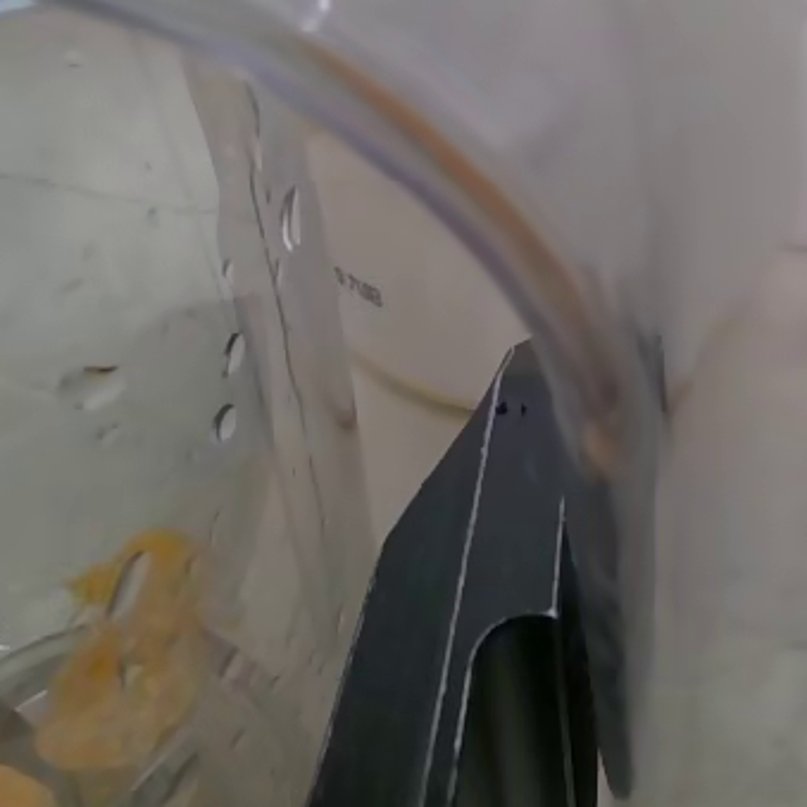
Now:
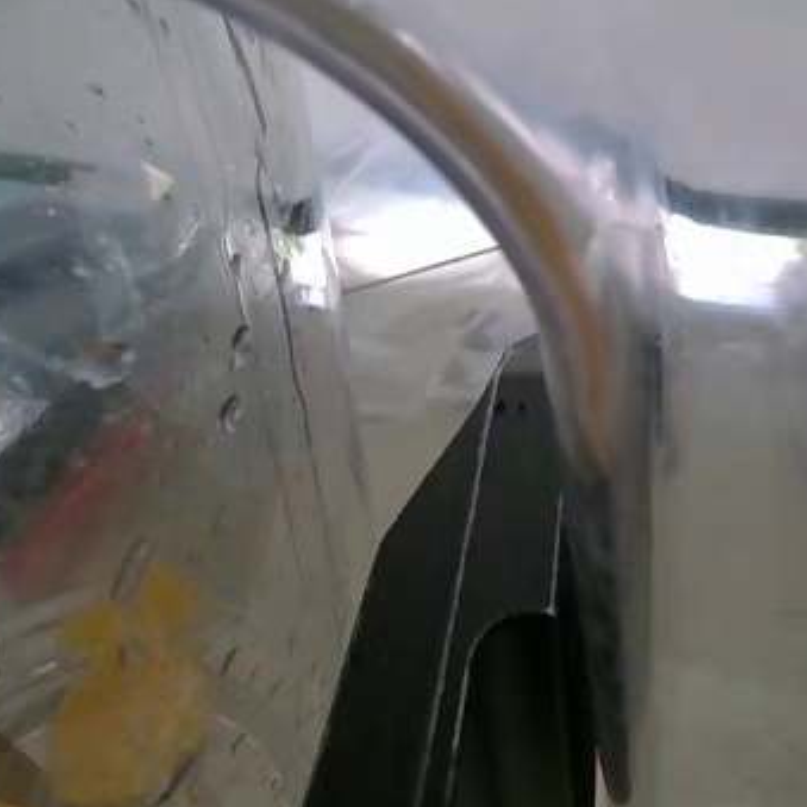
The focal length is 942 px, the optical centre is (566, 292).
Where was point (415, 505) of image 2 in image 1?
on the gripper
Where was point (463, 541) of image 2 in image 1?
on the gripper
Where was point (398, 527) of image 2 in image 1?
on the gripper
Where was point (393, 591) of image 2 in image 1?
on the gripper
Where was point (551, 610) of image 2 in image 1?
on the gripper
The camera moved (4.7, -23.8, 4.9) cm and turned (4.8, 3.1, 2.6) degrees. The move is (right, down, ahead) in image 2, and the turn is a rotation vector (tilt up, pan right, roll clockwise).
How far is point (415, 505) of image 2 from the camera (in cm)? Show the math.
In image 1: it moves with the camera, so can't triangulate
Depth by eye ~ 6.8 cm
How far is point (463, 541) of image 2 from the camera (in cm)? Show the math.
In image 1: it moves with the camera, so can't triangulate
Depth by eye ~ 6.4 cm
